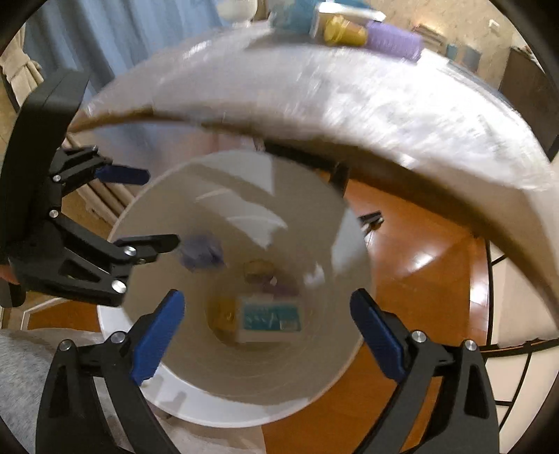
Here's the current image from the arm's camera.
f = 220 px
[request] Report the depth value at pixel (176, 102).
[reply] Relative to the camera, pixel (176, 102) sits at a depth of 0.106 m.
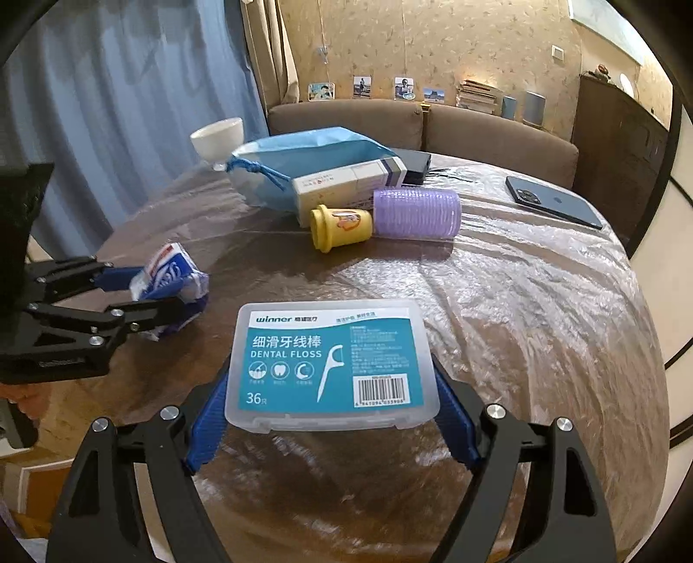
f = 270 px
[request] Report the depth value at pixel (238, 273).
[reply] Relative to the camera, pixel (238, 273) sits at a depth of 0.201 m.
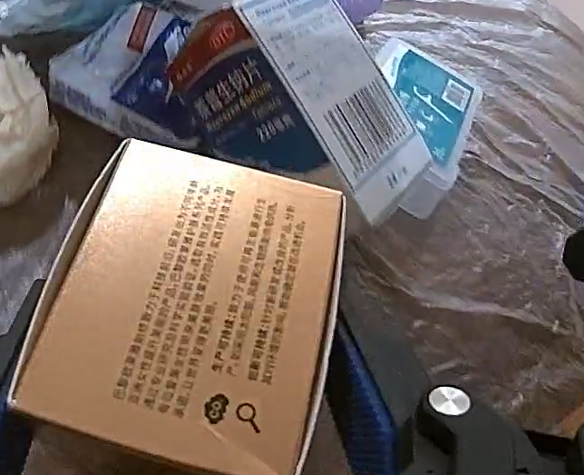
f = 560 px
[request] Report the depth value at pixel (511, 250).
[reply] Relative to the camera, pixel (511, 250) sits at a depth of 0.222 m.
